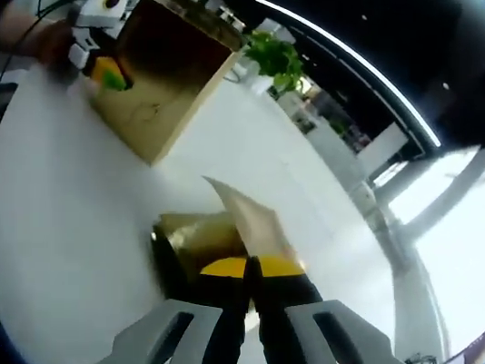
(1) If you stretched a string from the spot at pixel (x=313, y=225) straight to the spot at pixel (x=300, y=202), how long would it be? Reply in plain English.
Solution: Roughly 2.4 in.
(2) Work out whether the spot at pixel (x=313, y=225) or the spot at pixel (x=149, y=186) is the more distant one. Reply in plain English.
Solution: Farther: the spot at pixel (x=313, y=225)
(3) How far does the spot at pixel (x=109, y=39) lie from the point of view of this shot? Reply in plain English.
Solution: Depth: 6.0 in.
(4) What's the z-distance of the spot at pixel (x=379, y=153) from the camera? Reply in plain English.
Solution: That's 173.3 in.
